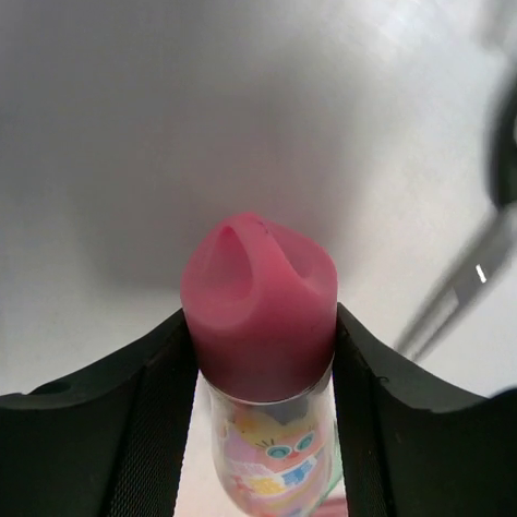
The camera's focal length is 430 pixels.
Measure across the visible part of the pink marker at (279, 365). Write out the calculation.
Physical size ≈ 3.6 cm
Opposite edges: (200, 365), (329, 365)
Size in pixels = 329 - 200 = 129 px
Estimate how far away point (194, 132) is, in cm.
12.5
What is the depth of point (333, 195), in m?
0.140
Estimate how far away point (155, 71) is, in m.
0.115
